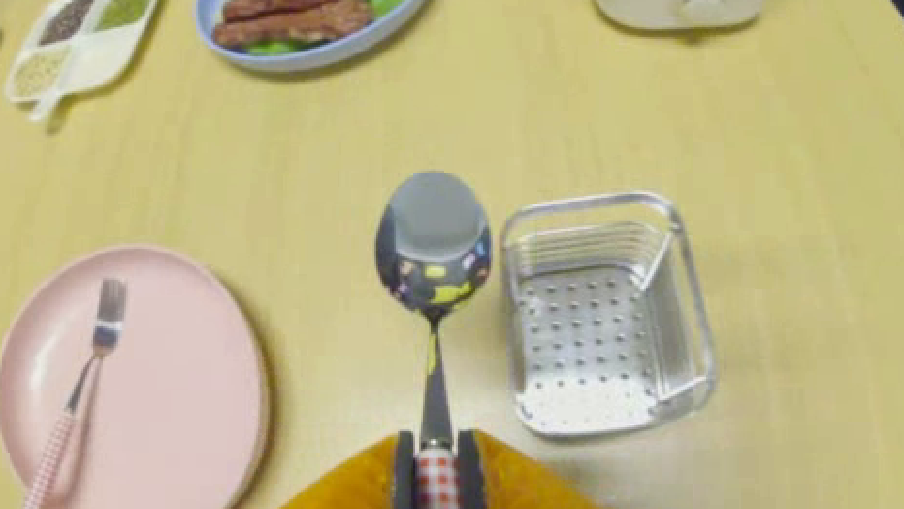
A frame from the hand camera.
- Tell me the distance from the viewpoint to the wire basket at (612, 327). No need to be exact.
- Its depth is about 314 millimetres.
